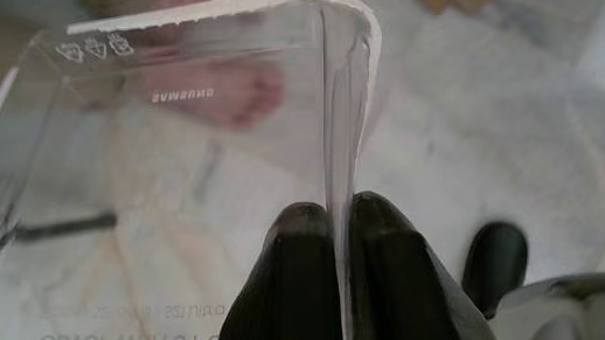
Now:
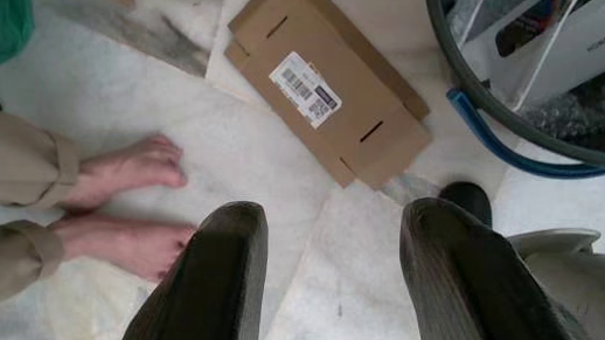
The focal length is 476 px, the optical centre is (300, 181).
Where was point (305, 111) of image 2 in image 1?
out of view
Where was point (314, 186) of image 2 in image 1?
[404, 17]
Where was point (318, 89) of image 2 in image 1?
out of view
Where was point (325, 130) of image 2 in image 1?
out of view
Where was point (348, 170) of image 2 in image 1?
out of view
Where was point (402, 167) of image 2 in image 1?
out of view
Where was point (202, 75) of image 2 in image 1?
out of view
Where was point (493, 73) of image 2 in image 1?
out of view
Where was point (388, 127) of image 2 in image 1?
out of view
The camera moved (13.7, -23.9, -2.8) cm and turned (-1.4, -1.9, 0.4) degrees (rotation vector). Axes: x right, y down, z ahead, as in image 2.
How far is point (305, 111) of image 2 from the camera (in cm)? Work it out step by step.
Match in image 1: out of view, so can't triangulate
Depth by eye ≈ 62.9 cm
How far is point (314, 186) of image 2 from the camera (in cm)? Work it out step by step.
Match in image 1: (404, 17)
Lens distortion: small
With the camera's turn undone = (404, 17) rotated by (1.4, 1.9, -0.4) degrees = (420, 2)
Disparity in y = 2 - 186 = -184 px
Pixels from centre = 2 - 181 = -179 px
Depth = (focal length × move down - pixels from centre × move ahead) / disparity = (476 × (-23.9) - (-179) × (-2.8)) / (-184) = (-11376.4 - 501.2) / (-184) = -11877.6 / (-184) = 64.6 cm
